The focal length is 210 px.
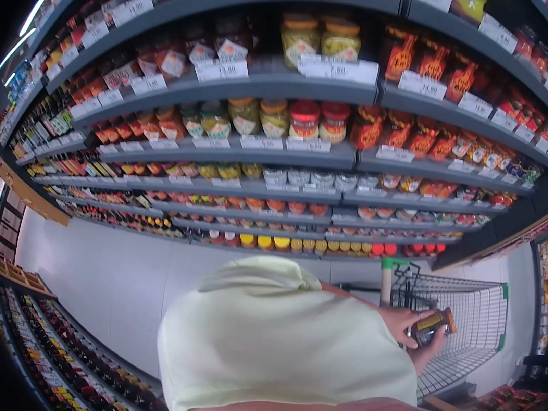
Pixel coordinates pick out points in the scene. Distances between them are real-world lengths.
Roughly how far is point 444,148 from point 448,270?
4.432 feet

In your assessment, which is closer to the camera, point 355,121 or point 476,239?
point 355,121

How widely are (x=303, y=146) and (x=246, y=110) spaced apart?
0.155 metres

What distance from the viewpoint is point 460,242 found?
0.924 meters

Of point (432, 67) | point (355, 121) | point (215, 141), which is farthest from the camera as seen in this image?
point (215, 141)

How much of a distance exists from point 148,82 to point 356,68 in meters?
0.403

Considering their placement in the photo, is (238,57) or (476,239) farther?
(476,239)

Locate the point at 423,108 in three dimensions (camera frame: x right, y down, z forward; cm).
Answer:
(33.5, -22.2, 35.4)

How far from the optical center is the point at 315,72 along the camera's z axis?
0.294m

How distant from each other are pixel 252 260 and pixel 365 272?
109.7 cm

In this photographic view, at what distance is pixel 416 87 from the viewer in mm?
265

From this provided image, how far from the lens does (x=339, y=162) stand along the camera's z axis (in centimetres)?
48.9

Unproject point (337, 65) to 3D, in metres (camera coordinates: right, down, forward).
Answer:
(0.097, -0.226, 0.275)

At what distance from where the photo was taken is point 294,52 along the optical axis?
0.277 metres

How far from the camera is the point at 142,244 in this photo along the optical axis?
1450mm

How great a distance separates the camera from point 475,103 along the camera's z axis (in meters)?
0.233

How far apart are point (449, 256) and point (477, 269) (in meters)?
0.486

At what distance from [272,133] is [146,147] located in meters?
0.387

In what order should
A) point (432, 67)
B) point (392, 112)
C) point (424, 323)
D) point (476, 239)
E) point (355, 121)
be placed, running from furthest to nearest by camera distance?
point (476, 239)
point (355, 121)
point (392, 112)
point (424, 323)
point (432, 67)

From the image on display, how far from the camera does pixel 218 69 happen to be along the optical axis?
30.7 cm

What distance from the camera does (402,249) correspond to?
1.121m

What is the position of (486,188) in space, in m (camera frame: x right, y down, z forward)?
(0.769, -0.057, 0.473)
